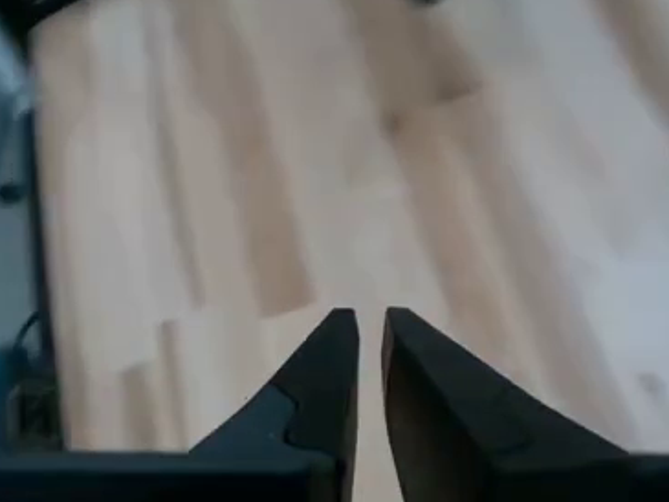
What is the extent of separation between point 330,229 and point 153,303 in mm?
161

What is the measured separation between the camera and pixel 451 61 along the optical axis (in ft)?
1.517

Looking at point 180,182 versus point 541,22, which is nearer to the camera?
point 541,22

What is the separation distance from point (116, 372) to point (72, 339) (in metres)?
0.056

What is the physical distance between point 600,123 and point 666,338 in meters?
0.150

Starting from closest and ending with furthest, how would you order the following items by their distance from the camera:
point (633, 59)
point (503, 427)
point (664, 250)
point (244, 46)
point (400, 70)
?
point (503, 427)
point (664, 250)
point (633, 59)
point (400, 70)
point (244, 46)

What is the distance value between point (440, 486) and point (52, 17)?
69.3 centimetres

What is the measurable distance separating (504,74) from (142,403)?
377 mm

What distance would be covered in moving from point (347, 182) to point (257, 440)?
408mm

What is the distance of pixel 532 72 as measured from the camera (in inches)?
17.33

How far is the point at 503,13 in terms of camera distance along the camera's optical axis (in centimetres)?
46.1

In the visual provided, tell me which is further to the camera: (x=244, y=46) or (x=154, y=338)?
(x=244, y=46)

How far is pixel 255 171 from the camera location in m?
0.490

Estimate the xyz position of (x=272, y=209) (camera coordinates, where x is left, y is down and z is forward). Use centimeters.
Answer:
(5.0, -3.3, 47.5)

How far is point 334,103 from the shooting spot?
485 millimetres

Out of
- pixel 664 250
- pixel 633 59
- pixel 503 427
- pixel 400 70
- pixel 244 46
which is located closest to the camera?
pixel 503 427

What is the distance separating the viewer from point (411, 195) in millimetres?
443

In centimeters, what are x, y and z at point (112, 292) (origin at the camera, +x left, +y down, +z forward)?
(18.9, 3.5, 50.1)

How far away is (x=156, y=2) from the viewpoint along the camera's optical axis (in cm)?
58.0

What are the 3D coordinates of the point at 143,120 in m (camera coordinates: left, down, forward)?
(0.177, -0.122, 0.543)

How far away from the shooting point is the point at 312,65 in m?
0.502

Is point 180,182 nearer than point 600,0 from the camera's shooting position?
No

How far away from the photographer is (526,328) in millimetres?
394
